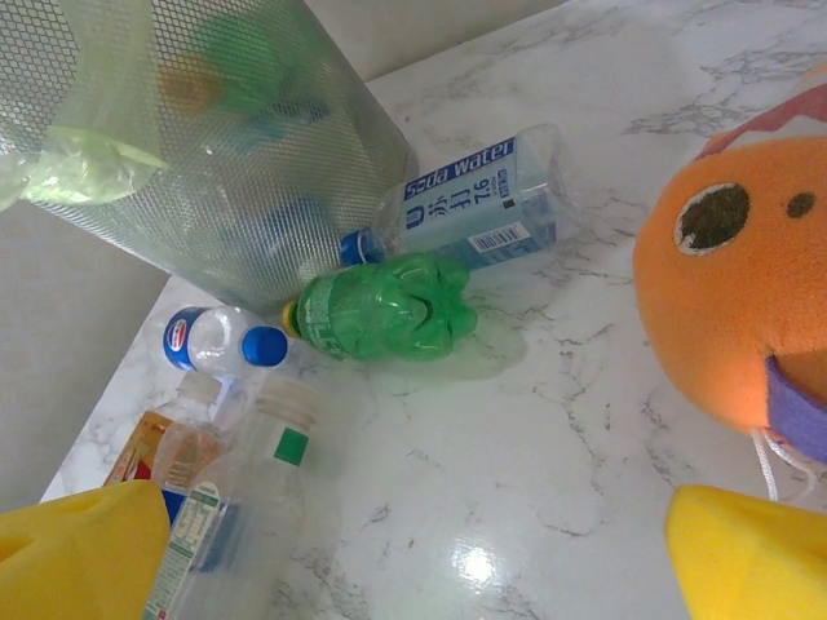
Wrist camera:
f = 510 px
| wrist-cam TCP alignment to the plush orange fish (centimetres; count right and up as positive) | 8.9, 2.8 |
| TCP advance needed to reach the plush orange fish (centimetres) | 6.9 |
| lateral gap from the fingertips to the green bottle at [394, 309] (centimetres; use signs: + is right) | -1.2 |
| estimated depth of the green bottle at [394, 309] (centimetres) | 27.1 |
